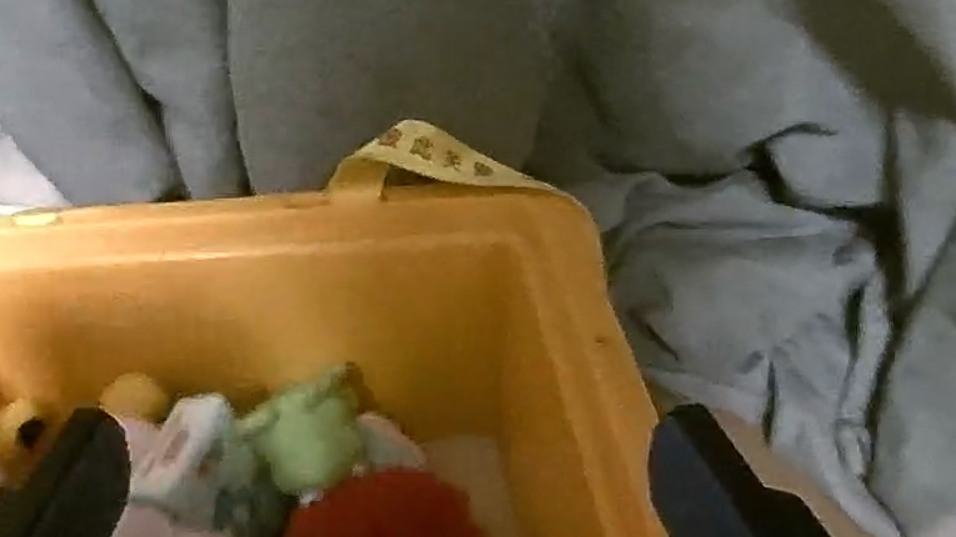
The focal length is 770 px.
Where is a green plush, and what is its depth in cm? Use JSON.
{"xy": [309, 437], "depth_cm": 28.1}
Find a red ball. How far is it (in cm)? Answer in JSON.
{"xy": [391, 533], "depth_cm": 24.8}
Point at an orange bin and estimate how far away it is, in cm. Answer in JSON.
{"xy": [469, 302], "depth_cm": 31.1}
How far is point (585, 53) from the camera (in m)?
0.37
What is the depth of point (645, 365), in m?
0.39
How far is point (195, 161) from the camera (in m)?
0.37
